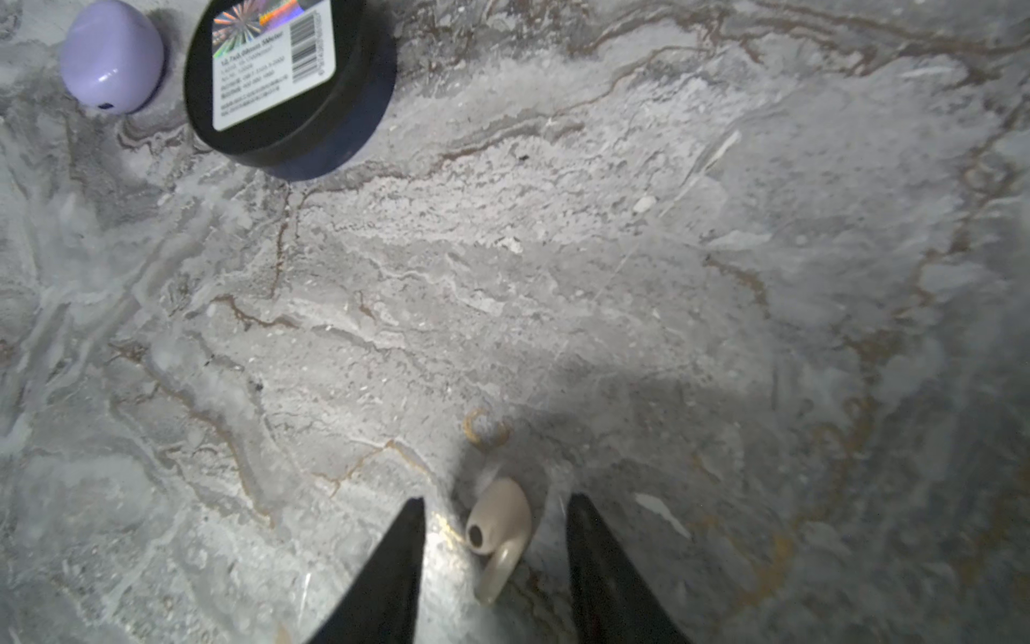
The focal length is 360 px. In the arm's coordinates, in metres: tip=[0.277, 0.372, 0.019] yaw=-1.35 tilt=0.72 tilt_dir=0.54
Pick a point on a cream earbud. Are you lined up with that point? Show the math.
Cream earbud: pixel (499, 528)
Going straight down, the gripper lands at: (501, 519)
Offset right in the image ≈ -0.001 m
Offset up in the image ≈ -0.003 m
Image right, in the arm's axes = (cos(yaw), sin(yaw)) = (cos(-1.35), sin(-1.35)) = (0.219, -0.976)
Image up, in the arm's axes = (-sin(yaw), cos(yaw)) = (0.976, 0.219)
Move = offset right * image right + offset up * image up = -0.001 * (0.219, -0.976) + (-0.003) * (0.976, 0.219) = (-0.003, 0.000) m
New position = tip + move = (0.277, 0.372) + (-0.003, 0.000) = (0.274, 0.372) m
Length of the move = sqrt((-0.003)^2 + 0.000^2) = 0.003 m
Lined up (within 0.02 m)? 0.003 < 0.02, so yes
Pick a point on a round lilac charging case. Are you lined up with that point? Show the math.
Round lilac charging case: pixel (112, 52)
Going straight down, the gripper lands at: (501, 519)
Offset right in the image ≈ -0.186 m
Offset up in the image ≈ 0.176 m
Image right, in the arm's axes = (cos(yaw), sin(yaw)) = (cos(-1.35), sin(-1.35)) = (0.219, -0.976)
Image up, in the arm's axes = (-sin(yaw), cos(yaw)) = (0.976, 0.219)
Move = offset right * image right + offset up * image up = -0.186 * (0.219, -0.976) + 0.176 * (0.976, 0.219) = (0.131, 0.220) m
New position = tip + move = (0.277, 0.372) + (0.131, 0.220) = (0.408, 0.592) m
Length of the move = sqrt(0.131^2 + 0.220^2) = 0.256 m
Lined up (within 0.02 m)? 0.256 >= 0.02, so no
